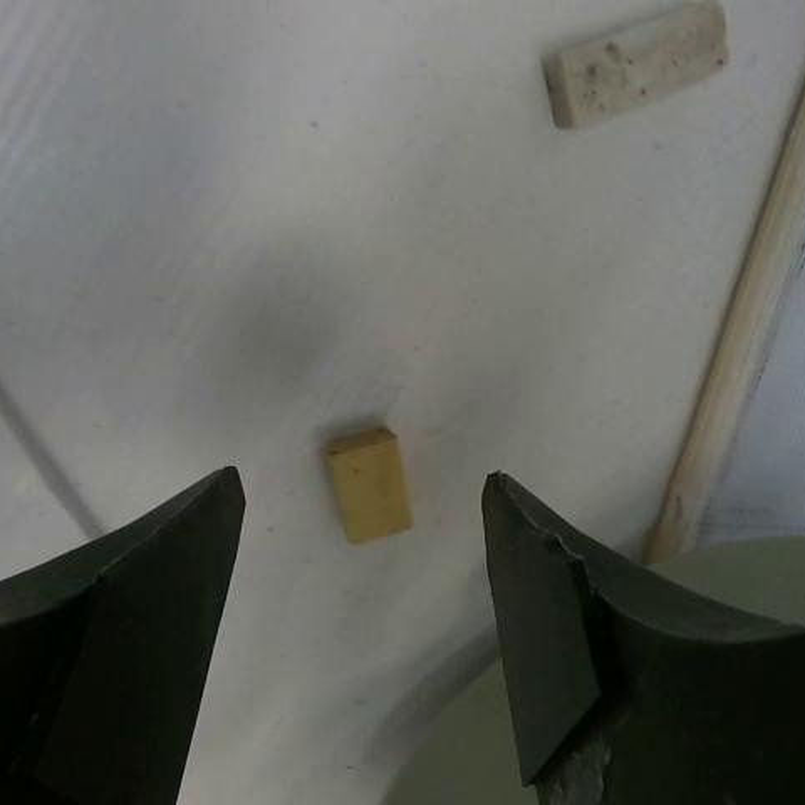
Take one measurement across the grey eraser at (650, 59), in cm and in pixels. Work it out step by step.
True size ≈ 5.6 cm
Edges: (548, 95), (725, 33)
Size in pixels = sqrt((725 - 548)^2 + (95 - 33)^2) = 188 px
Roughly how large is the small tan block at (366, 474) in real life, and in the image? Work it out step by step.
True size ≈ 3.8 cm
Edges: (354, 424), (382, 538)
Size in pixels = sqrt((382 - 354)^2 + (538 - 424)^2) = 117 px
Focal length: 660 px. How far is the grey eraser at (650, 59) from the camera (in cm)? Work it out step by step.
Distance = focal length * true size / size in pixels = 660 * 5.6 / 188 = 19.7 cm
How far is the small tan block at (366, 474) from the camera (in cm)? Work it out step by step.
Distance = focal length * true size / size in pixels = 660 * 3.8 / 117 = 21.4 cm
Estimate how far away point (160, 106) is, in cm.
16.9
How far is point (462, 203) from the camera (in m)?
0.198
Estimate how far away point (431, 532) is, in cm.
23.0
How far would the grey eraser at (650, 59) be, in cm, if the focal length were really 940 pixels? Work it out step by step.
Distance = focal length * true size / size in pixels = 940 * 5.6 / 188 = 28.0 cm
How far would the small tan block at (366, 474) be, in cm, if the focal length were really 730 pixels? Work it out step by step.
Distance = focal length * true size / size in pixels = 730 * 3.8 / 117 = 23.7 cm
